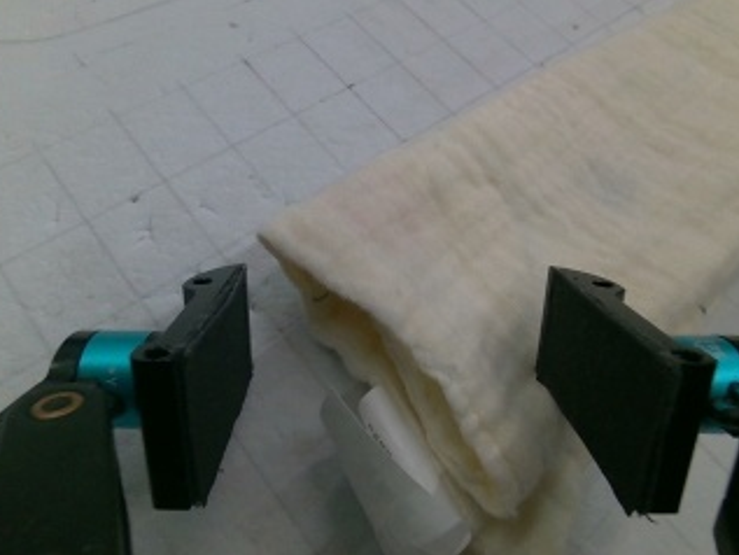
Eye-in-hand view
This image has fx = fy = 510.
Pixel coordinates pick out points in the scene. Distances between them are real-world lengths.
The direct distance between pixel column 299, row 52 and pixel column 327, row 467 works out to one hundred fourteen millimetres.
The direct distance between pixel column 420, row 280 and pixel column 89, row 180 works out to eighty-three millimetres.
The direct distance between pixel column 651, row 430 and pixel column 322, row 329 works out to sixty-three millimetres.
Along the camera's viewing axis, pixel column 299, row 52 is one hundred forty-six millimetres out.
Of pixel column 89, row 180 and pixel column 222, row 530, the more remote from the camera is pixel column 89, row 180.
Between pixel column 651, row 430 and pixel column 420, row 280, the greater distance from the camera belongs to pixel column 420, row 280.
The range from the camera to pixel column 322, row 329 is one hundred eight millimetres.
